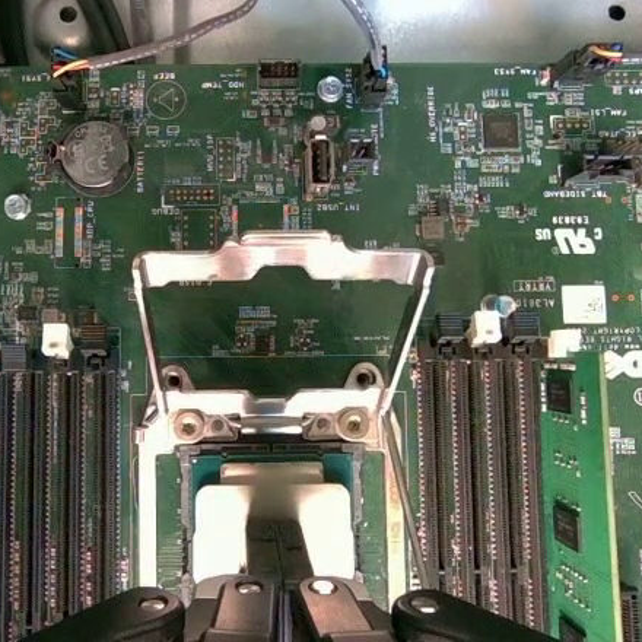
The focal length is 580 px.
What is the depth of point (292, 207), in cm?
17.3
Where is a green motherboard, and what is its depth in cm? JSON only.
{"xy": [540, 193], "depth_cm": 17.3}
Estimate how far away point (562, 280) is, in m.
0.171
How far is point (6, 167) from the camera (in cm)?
17.4
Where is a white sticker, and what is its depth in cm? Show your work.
Position in the image: (582, 299)
Edge pixels: (562, 304), (604, 304)
Apparent size = 604 - 562 = 42 px
Real size ≈ 1.3 cm
Distance = focal length × real size / apparent size = 580 × 1.3 / 42 = 18.0 cm
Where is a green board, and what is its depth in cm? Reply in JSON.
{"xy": [476, 142], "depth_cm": 17.5}
